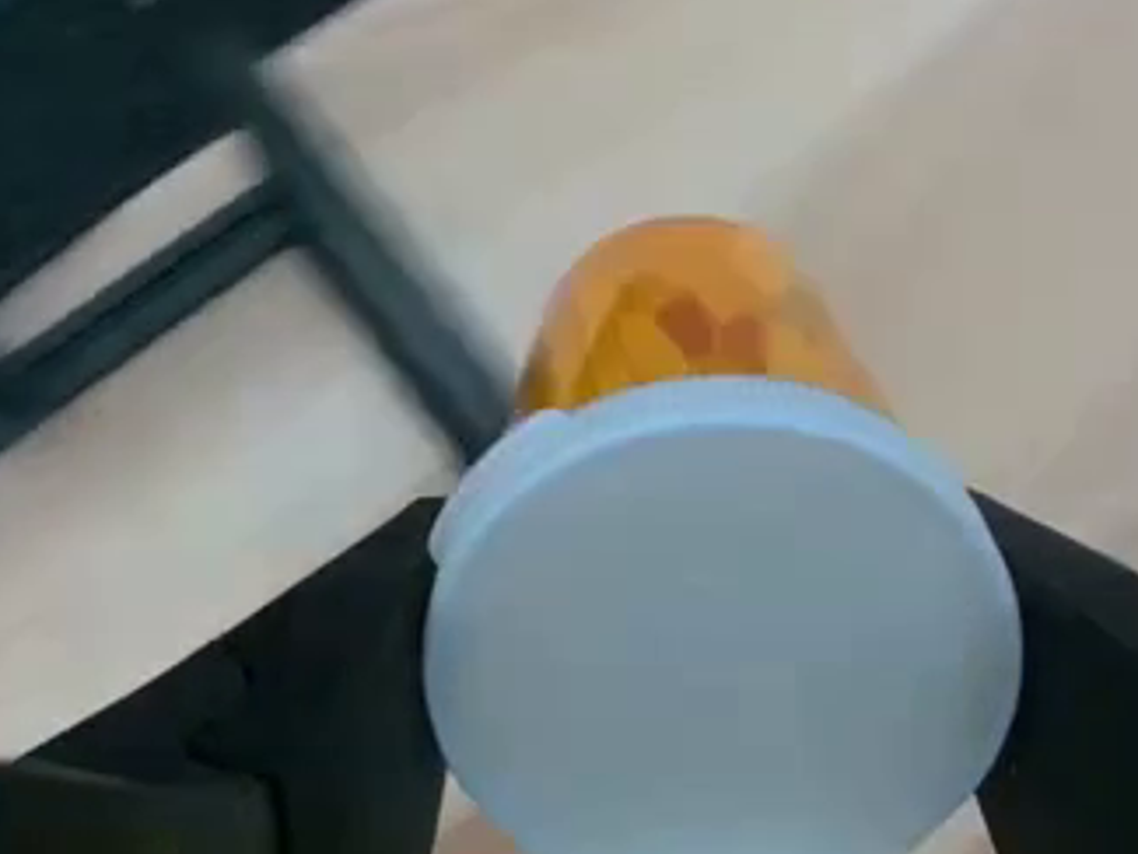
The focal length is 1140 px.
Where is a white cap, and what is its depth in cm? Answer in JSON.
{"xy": [723, 649], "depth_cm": 8.1}
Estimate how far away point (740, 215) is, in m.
0.272
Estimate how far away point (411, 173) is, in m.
0.263
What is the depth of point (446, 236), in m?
0.262
